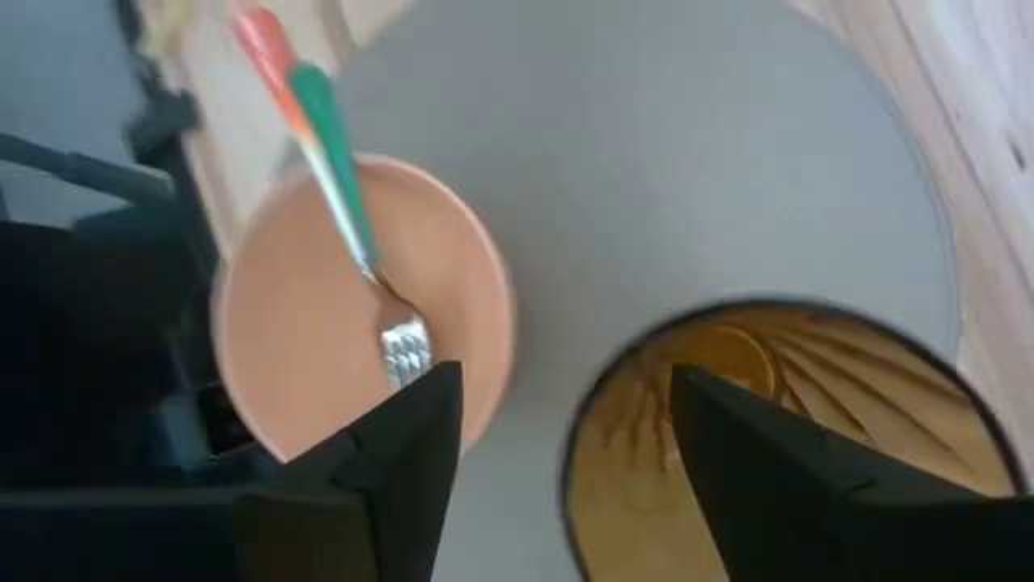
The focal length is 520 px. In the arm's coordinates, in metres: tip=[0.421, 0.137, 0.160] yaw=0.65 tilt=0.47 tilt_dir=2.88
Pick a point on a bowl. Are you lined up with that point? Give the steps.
Bowl: at (296, 299)
Where the gripper would land: (636, 332)
Error right in the picture ≈ -0.164 m
Error up in the picture ≈ 0.015 m
Picture right, in the arm's axes = (cos(yaw), sin(yaw)) = (cos(0.65), sin(0.65)) = (0.796, 0.605)
Picture up, in the arm's axes = (-sin(yaw), cos(yaw)) = (-0.605, 0.796)
Move = error right × picture right + error up × picture up = -0.164 × (0.796, 0.605) + 0.015 × (-0.605, 0.796) = (-0.140, -0.087) m
New position = tip + move = (0.421, 0.137) + (-0.140, -0.087) = (0.281, 0.050) m
Distance to move = √((-0.140)² + (-0.087)²) = 0.165 m
Lined up (within 0.02 m)? 0.165 ≥ 0.02, so no
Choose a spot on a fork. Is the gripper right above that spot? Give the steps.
Fork: at (302, 91)
Where the gripper would land: (636, 332)
Error right in the picture ≈ -0.121 m
Error up in the picture ≈ 0.100 m
Picture right, in the arm's axes = (cos(yaw), sin(yaw)) = (cos(0.65), sin(0.65)) = (0.796, 0.605)
Picture up, in the arm's axes = (-sin(yaw), cos(yaw)) = (-0.605, 0.796)
Move = error right × picture right + error up × picture up = -0.121 × (0.796, 0.605) + 0.100 × (-0.605, 0.796) = (-0.157, 0.006) m
New position = tip + move = (0.421, 0.137) + (-0.157, 0.006) = (0.264, 0.143) m
Distance to move = √((-0.157)² + 0.006²) = 0.157 m
Lined up (within 0.02 m)? 0.157 ≥ 0.02, so no
